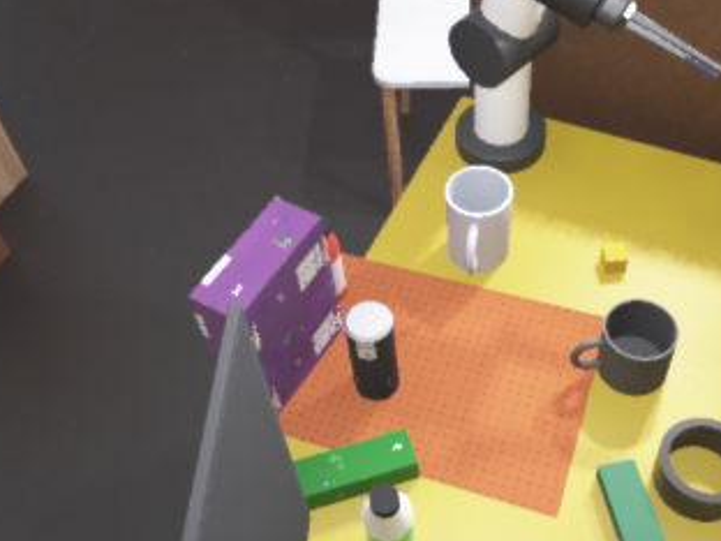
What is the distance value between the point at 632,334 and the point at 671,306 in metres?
0.072

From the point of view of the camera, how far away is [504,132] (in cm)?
127.3

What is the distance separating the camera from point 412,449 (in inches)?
40.31

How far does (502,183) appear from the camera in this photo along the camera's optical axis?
116.1 centimetres

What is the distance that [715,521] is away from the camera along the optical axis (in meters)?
0.983

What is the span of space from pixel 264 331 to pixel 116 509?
109.7cm

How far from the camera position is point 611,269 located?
117.9cm

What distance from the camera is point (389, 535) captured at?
0.925 m

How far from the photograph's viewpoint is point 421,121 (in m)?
2.527

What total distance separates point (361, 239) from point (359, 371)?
125.5 centimetres

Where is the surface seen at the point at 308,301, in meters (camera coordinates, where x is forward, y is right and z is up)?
(1.056, -0.057, -0.035)

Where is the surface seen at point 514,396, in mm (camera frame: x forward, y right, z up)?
(1093, 178, -145)

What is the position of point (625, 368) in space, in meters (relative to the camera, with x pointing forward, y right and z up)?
(1.041, 0.292, -0.108)

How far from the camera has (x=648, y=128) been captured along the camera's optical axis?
4.465ft

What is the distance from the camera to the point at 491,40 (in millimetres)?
1127
